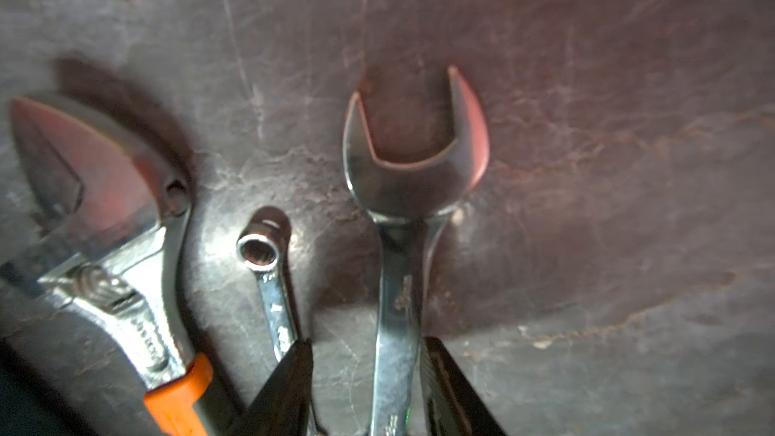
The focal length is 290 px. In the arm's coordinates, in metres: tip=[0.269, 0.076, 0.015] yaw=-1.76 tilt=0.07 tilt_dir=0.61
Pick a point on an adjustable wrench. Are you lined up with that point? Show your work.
Adjustable wrench: pixel (111, 194)
Where the gripper would land: (365, 340)
Gap right in the image ≈ -0.059 m
Gap up in the image ≈ 0.058 m
Image right, in the arm's axes = (cos(yaw), sin(yaw)) = (cos(-1.76), sin(-1.76)) = (-0.188, -0.982)
Image up, in the arm's axes = (-sin(yaw), cos(yaw)) = (0.982, -0.188)
Move = gap right * image right + gap up * image up = -0.059 * (-0.188, -0.982) + 0.058 * (0.982, -0.188) = (0.068, 0.047) m
Goal = tip + move = (0.269, 0.076) + (0.068, 0.047) = (0.337, 0.123) m
Length of the move = sqrt(0.068^2 + 0.047^2) = 0.083 m
Lined up (within 0.02 m)? 0.083 >= 0.02, so no
